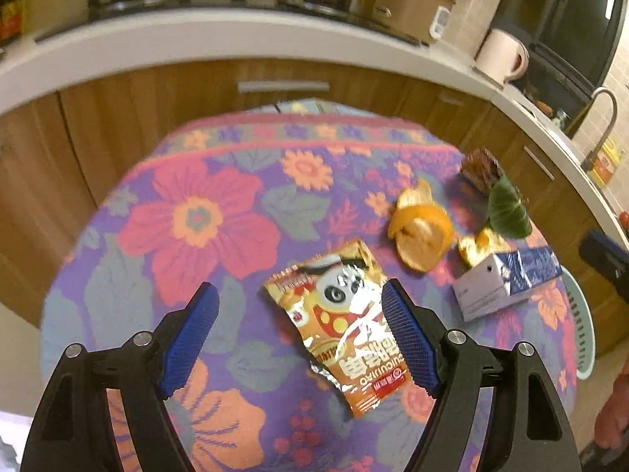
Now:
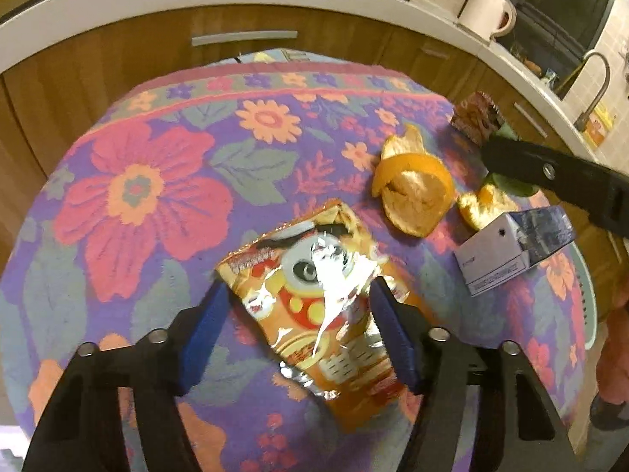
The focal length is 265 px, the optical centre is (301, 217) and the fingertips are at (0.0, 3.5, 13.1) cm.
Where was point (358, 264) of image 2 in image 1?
[372, 290]
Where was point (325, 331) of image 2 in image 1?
[345, 338]
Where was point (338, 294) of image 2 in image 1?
[356, 312]
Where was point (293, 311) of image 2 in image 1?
[323, 322]
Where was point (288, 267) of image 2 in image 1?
[321, 290]
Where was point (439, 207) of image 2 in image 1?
[440, 249]
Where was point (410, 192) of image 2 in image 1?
[419, 235]
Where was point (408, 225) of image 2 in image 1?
[415, 262]
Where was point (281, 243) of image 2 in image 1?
[315, 270]
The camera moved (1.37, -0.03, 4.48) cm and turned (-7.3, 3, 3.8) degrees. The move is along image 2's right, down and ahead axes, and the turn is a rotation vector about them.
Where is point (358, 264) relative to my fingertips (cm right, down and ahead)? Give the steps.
Same point in image 1: (372, 290)
Lens distortion: too large to triangulate
Depth by eye ≈ 13.5 cm
Right of the camera = (x − centre x) × depth / focal length = (358 − 301) × 13.5 / 265 = 2.9 cm
Down from the camera = (y − centre y) × depth / focal length = (264 − 217) × 13.5 / 265 = 2.4 cm
From the fingertips = (right, down, depth) − fingertips = (2.9, 2.4, 13.5) − (0.0, 3.5, 13.1) = (2.9, -1.1, 0.4) cm
Between the fingers? maybe
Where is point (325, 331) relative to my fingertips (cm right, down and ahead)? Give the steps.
Same point in image 1: (345, 338)
Lens distortion: too large to triangulate
Depth by eye ≈ 11.4 cm
Right of the camera ≈ 1.1 cm
Down from the camera ≈ 5.3 cm
From the fingertips = (right, down, depth) − fingertips = (1.1, 5.3, 11.4) − (0.0, 3.5, 13.1) = (1.1, 1.8, -1.7) cm
Between the fingers? maybe
